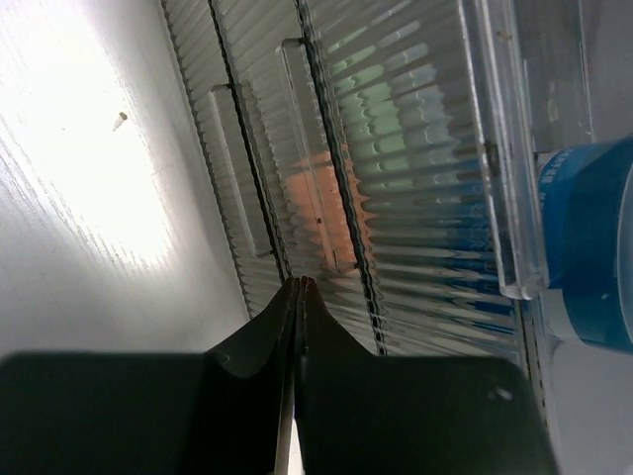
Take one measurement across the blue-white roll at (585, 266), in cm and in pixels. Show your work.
Real size: about 5.7 cm
Edge pixels: (585, 144), (585, 342)
Apparent size = 342 - 144 = 198 px
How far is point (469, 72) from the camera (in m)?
0.069
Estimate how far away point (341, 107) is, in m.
0.106
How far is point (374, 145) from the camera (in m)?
0.101
